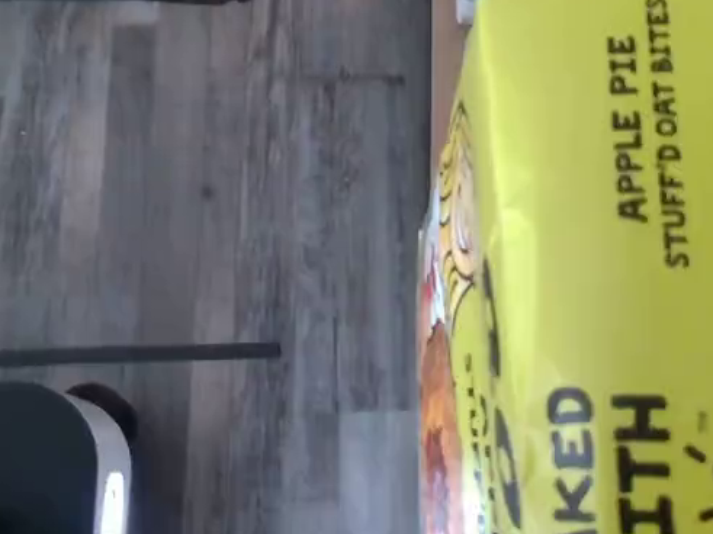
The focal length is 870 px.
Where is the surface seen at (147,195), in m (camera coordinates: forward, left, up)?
(1.076, 0.253, 0.087)

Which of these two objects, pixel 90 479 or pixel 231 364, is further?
pixel 231 364

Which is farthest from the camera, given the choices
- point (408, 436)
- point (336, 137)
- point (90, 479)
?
point (336, 137)

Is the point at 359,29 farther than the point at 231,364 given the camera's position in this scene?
Yes

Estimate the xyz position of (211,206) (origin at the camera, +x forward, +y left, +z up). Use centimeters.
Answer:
(107.1, 17.6, 7.3)

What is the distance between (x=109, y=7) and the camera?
45.02 inches

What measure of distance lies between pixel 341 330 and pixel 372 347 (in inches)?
1.63

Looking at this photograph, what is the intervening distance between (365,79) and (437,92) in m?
0.124

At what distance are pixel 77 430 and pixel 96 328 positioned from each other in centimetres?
37.3

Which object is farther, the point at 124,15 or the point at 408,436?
the point at 124,15

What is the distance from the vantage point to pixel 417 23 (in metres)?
1.133

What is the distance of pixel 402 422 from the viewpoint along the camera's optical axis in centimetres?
100.0

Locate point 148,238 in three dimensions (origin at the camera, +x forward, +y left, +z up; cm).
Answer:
(106.1, 24.8, 3.4)

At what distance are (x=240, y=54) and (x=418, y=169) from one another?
0.893 feet

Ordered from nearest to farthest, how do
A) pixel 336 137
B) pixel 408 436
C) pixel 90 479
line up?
pixel 90 479 < pixel 408 436 < pixel 336 137

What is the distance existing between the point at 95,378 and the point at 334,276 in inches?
11.71

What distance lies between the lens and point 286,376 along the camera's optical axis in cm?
101.6

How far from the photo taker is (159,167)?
1.085 metres

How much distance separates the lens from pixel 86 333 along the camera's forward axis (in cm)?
103.2

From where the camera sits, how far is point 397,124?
3.599 feet

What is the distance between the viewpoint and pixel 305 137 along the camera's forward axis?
109.3cm

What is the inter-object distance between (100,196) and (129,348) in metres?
0.192

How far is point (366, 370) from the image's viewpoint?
1.016m
